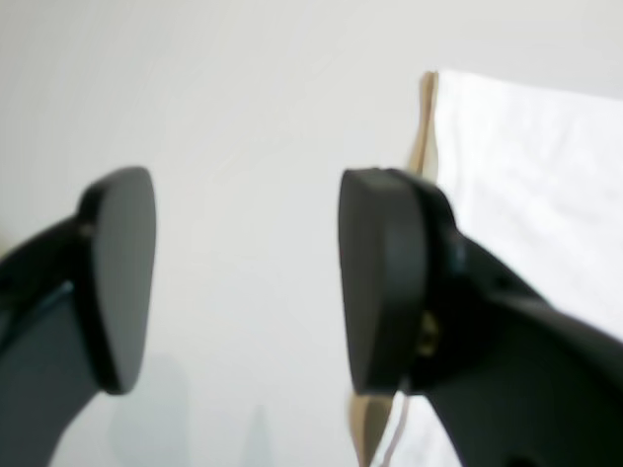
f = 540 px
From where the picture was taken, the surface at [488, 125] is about 10.8 in away.
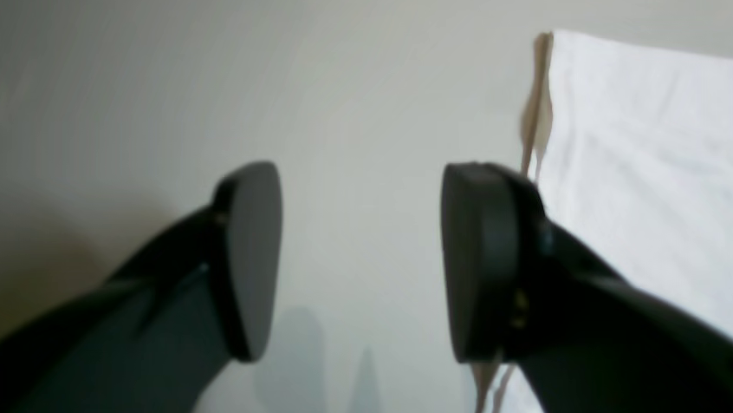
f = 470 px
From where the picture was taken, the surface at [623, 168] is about 9.3 in away.
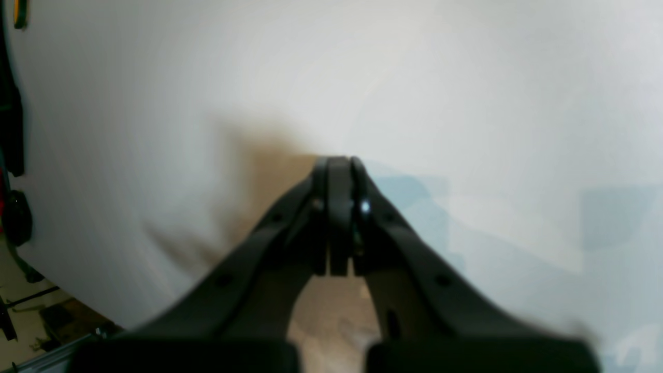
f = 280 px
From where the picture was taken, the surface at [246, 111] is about 6.4 in away.
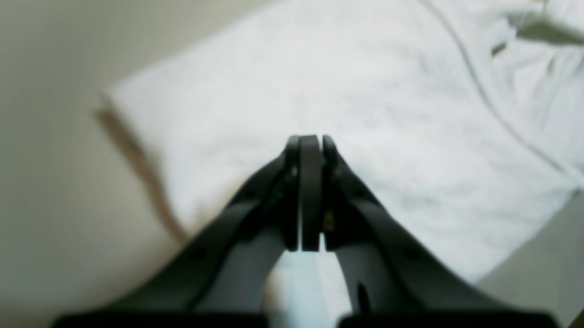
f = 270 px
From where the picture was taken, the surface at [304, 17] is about 7.2 in away.
